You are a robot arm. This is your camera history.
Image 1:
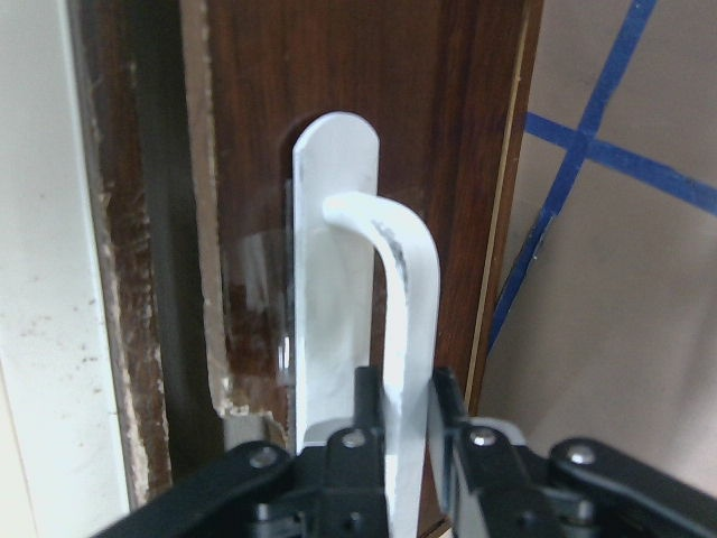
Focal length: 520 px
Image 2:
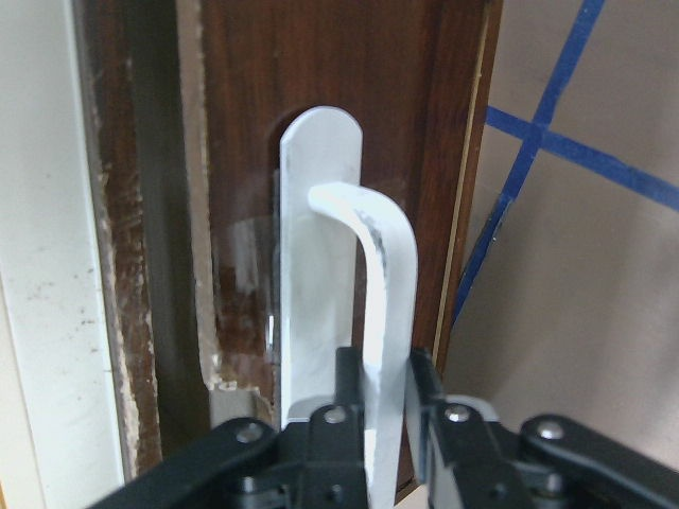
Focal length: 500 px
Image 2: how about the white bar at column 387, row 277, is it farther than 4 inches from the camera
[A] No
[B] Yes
B
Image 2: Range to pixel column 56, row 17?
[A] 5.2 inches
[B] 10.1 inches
A
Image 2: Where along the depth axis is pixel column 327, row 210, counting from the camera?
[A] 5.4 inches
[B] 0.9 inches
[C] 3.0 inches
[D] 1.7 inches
A
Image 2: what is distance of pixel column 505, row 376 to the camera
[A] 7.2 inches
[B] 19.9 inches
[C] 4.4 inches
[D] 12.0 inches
D
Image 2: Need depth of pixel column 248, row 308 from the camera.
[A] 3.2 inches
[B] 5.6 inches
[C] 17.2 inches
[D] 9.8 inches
B
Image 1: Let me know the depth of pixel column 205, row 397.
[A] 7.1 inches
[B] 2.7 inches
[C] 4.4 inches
A
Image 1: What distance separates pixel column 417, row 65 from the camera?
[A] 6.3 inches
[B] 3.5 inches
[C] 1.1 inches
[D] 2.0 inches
A
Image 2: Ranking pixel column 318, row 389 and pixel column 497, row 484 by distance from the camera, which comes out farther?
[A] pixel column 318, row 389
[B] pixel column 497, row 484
A
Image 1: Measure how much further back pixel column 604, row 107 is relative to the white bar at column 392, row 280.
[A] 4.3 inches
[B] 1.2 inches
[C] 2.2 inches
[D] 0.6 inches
A
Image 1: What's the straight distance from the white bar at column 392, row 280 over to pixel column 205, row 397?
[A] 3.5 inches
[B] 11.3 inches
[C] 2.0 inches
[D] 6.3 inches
A
